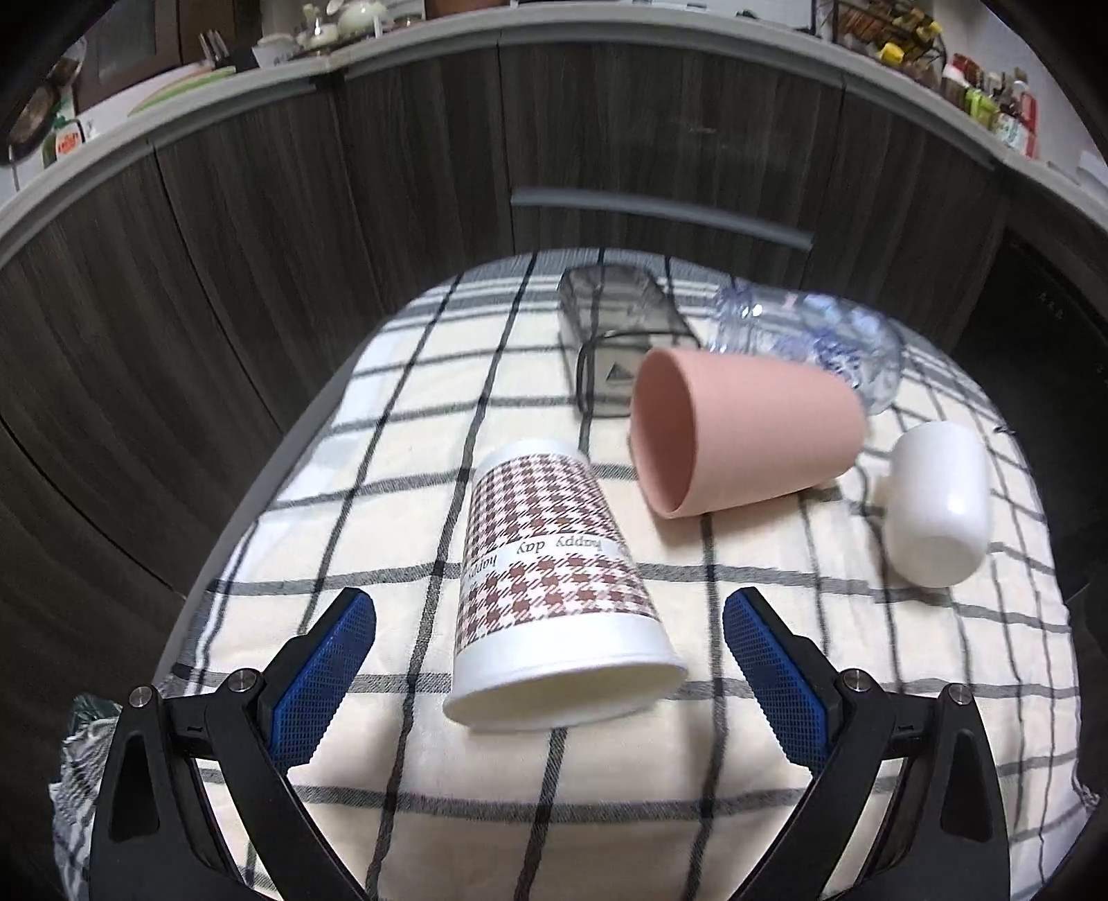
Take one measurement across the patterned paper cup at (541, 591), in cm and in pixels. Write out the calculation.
Real size ≈ 5.6 cm
Opposite edges: (456, 632), (628, 551)
Size in pixels = sqrt((628 - 456)^2 + (632 - 551)^2) = 190 px
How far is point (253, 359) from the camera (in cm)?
63.5
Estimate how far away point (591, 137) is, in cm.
57.3
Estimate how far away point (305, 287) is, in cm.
71.5
